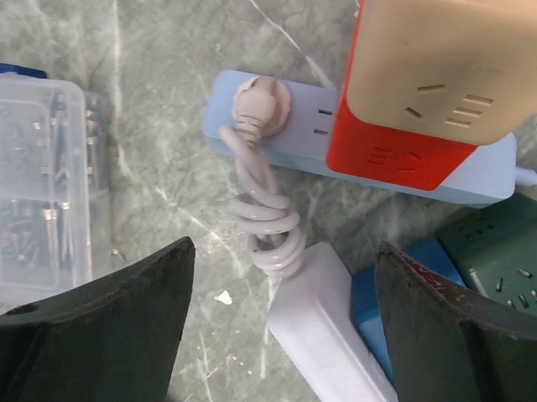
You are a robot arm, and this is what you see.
[request] Which is farther from the tips of the gripper's fingers, the green cube socket at (522, 255) or the pale-blue power strip at (310, 126)?
[reply] The green cube socket
[request] With respect to the gripper's fingertips, which is farther: the tan cube at (482, 59) or the red cube at (389, 155)?
[reply] The tan cube
[request] Which horizontal direction does the pale blue socket strip at (305, 151) take toward the tan cube at (482, 59) in this image, right or left?
[reply] Right
[request] The white plug at (261, 99) stays still: does the gripper need to go right to line up with it? (Y/N)
[reply] N
[request] With respect to the tan cube at (482, 59), where is the pale blue socket strip at (305, 151) in depth from the camera: farther or closer?
[reply] Farther
[request] Does moving the gripper forward 9 cm result in the fingertips passing the white plug at (261, 99)? (Y/N)
[reply] Y
